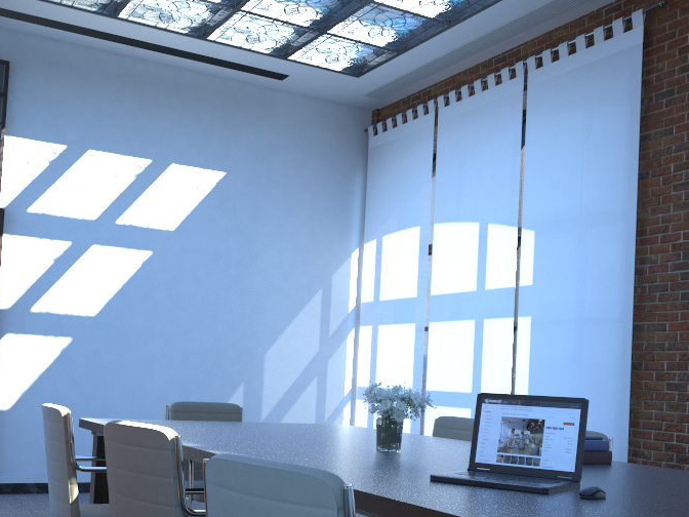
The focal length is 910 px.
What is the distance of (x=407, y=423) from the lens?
8417 mm

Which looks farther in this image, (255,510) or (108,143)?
(108,143)

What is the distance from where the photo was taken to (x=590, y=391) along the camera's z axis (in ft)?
21.0

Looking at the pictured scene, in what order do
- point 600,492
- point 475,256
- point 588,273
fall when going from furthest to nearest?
point 475,256, point 588,273, point 600,492

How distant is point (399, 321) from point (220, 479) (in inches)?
264

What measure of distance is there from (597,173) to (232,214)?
3.75 metres

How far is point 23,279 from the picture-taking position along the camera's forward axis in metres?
7.96

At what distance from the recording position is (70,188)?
824 centimetres

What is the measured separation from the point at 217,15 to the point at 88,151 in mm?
1789

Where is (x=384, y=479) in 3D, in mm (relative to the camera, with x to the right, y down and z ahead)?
(125, 680, 2750)

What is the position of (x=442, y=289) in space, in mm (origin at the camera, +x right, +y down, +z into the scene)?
(882, 283, 8175)

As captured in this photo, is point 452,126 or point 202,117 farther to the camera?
point 202,117

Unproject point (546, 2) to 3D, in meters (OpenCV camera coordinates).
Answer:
(1.51, -1.89, 6.93)

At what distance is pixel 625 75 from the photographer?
21.3 feet

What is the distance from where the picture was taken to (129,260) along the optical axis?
843 centimetres

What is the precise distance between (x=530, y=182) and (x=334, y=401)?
130 inches

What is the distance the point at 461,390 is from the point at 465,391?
0.06 m

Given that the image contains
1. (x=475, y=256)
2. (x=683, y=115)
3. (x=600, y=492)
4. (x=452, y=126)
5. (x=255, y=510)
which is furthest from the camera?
(x=452, y=126)

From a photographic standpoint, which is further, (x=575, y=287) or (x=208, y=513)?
(x=575, y=287)

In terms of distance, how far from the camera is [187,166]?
879cm

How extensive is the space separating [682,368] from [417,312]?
121 inches

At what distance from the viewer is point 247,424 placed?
222 inches

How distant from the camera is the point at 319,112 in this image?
9544 millimetres
